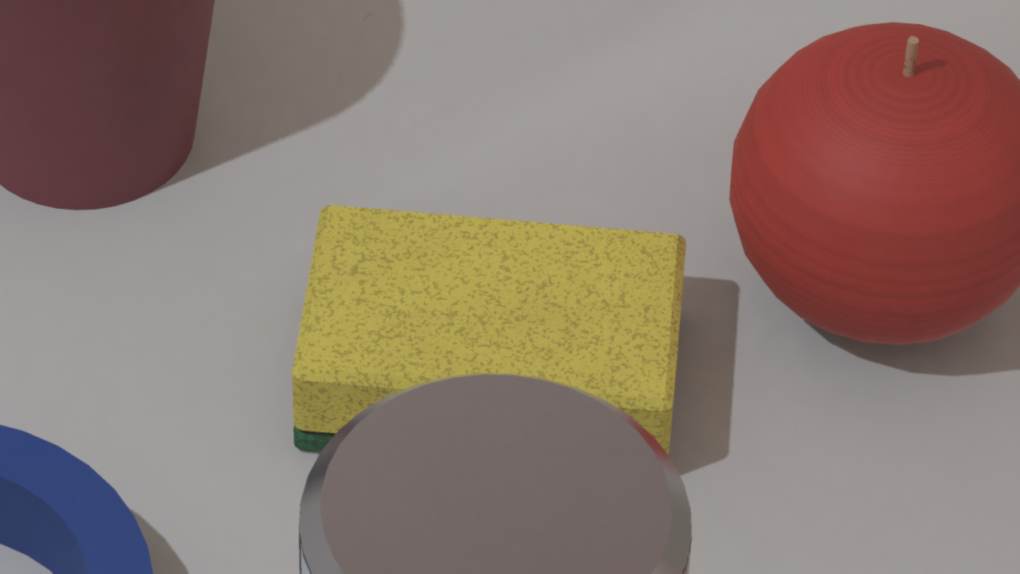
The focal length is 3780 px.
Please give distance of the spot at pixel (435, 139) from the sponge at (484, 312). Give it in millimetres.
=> 89
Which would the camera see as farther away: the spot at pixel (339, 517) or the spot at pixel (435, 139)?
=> spot at pixel (435, 139)
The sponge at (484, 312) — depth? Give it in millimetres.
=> 857
